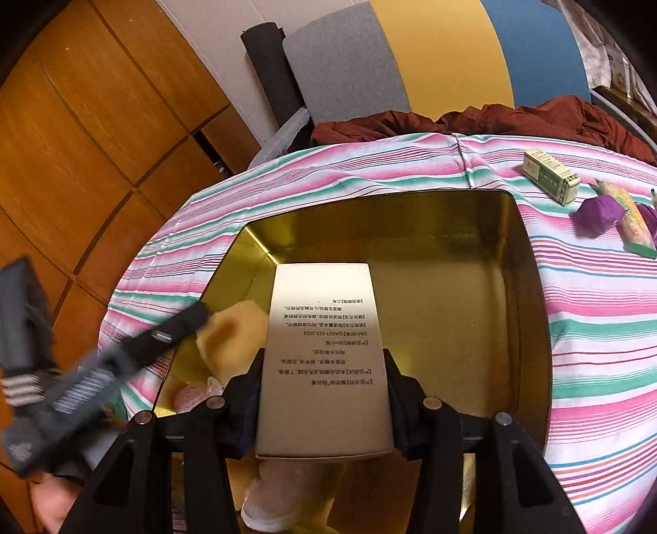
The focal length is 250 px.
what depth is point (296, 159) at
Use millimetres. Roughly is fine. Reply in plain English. It's about 437 mm away.
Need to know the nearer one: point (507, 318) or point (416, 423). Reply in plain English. I'd say point (416, 423).
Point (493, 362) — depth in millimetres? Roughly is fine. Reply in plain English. Depth: 139 mm.
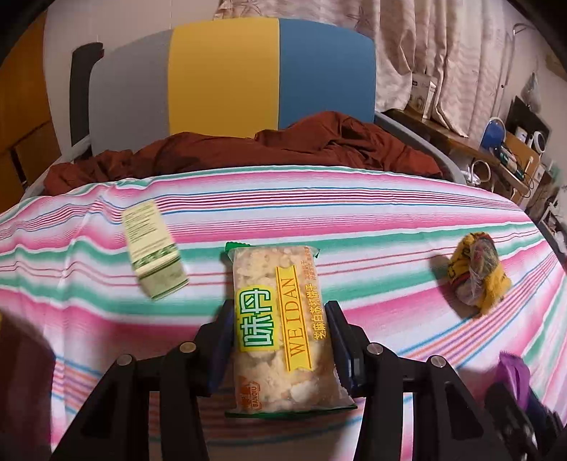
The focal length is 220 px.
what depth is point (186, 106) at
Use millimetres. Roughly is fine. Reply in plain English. It's about 605 mm away.
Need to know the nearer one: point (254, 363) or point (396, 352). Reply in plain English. I'd say point (254, 363).
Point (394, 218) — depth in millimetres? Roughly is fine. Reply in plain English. Depth: 209 mm.
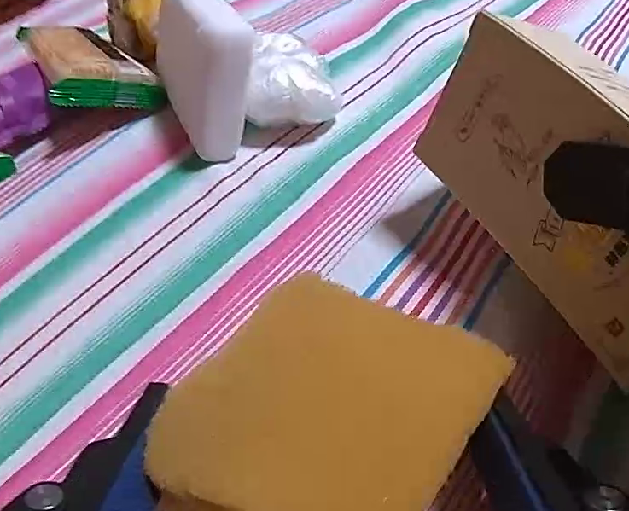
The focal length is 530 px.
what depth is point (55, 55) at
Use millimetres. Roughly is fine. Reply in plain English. It's about 227 mm away.
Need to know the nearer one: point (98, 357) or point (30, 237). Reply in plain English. I'd say point (98, 357).
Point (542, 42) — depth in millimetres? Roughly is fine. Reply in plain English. Depth: 122 mm.
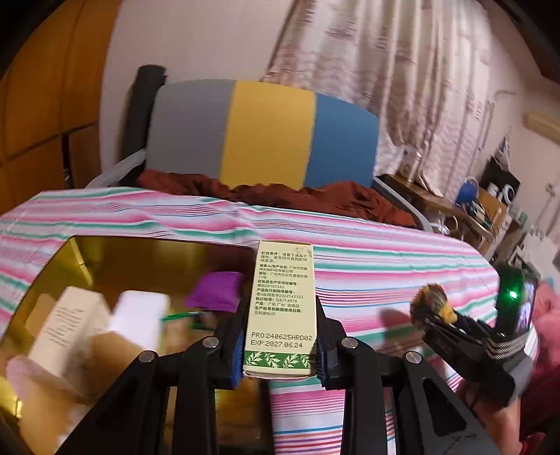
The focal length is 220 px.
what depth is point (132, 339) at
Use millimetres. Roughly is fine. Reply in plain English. It's about 150 mm away.
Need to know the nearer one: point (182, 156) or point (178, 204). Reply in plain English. I'd say point (178, 204).
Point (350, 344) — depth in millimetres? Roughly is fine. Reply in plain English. Depth: 72 mm.
